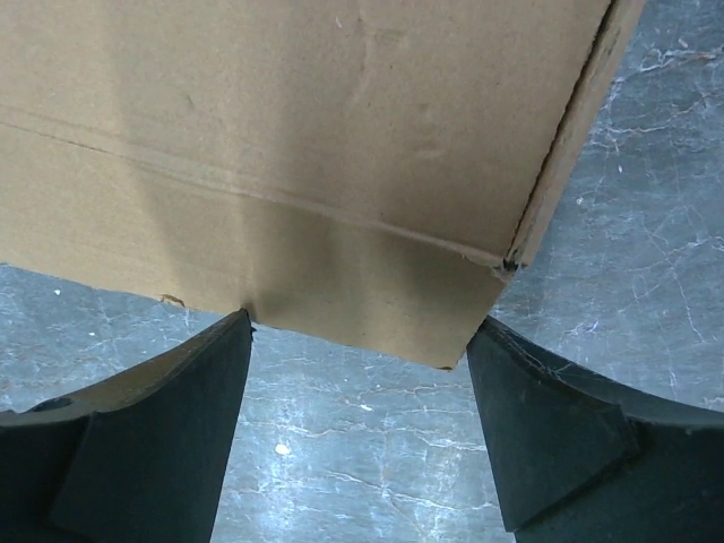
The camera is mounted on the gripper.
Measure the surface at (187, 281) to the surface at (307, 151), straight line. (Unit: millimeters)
~67 mm
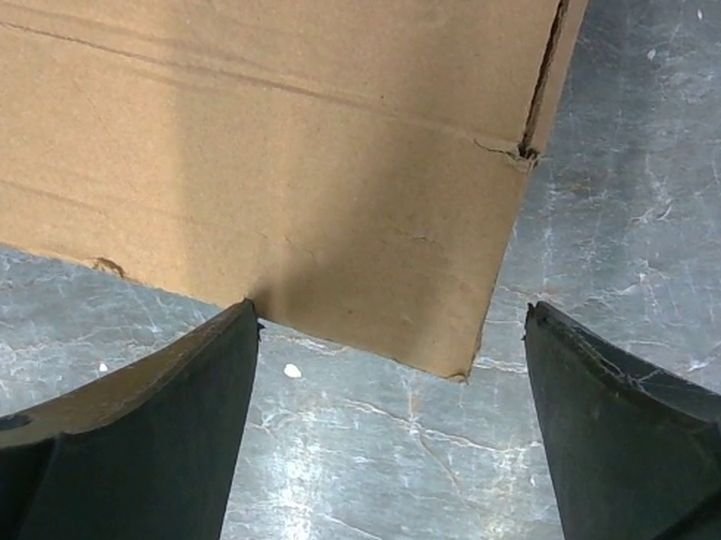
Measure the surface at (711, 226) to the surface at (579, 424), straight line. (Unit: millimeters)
~110 mm
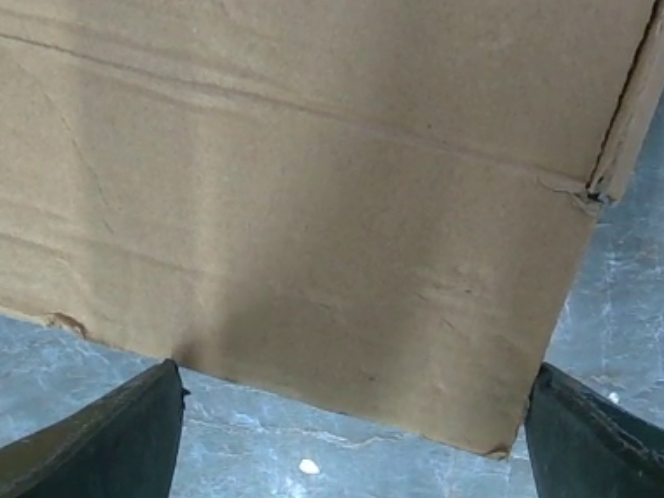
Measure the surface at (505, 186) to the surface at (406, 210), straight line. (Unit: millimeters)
~18 mm
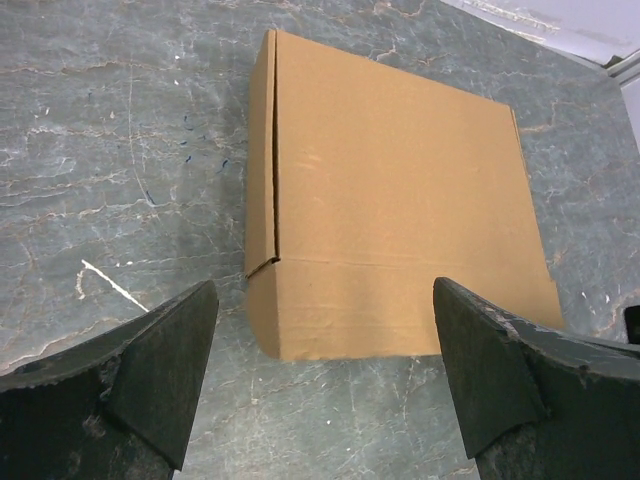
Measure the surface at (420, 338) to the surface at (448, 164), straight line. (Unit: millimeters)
~150 mm
